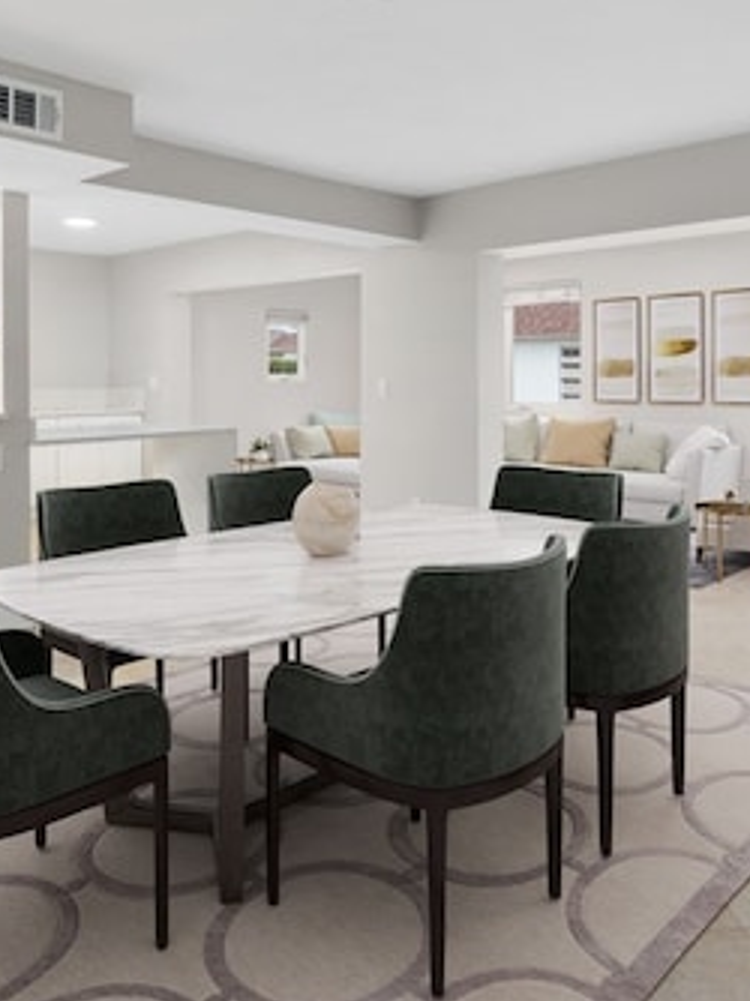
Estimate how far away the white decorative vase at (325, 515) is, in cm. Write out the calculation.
Edge pixels: (325, 482), (325, 558)
Physical size ≈ 22.7 cm
Apparent size = 558 - 482 = 76 px
Focal length ≈ 880 px
Distance = focal length × physical size / apparent size = 880 × 22.7 / 76 = 262.8 cm
